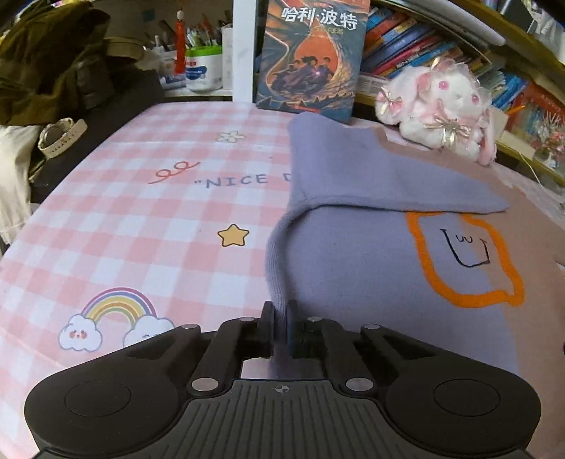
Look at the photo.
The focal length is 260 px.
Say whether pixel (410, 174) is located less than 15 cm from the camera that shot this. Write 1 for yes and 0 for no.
0

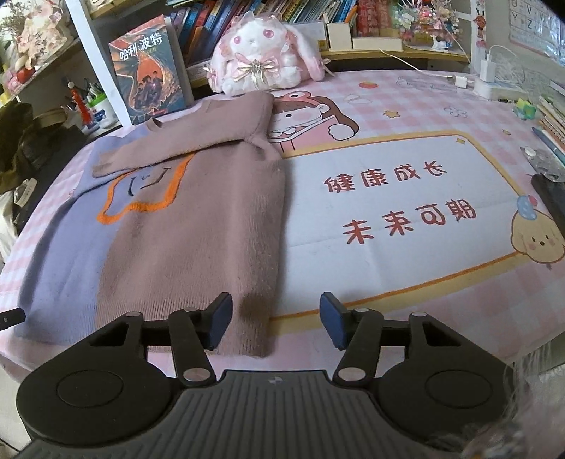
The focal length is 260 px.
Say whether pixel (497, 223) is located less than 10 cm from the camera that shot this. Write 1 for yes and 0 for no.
0

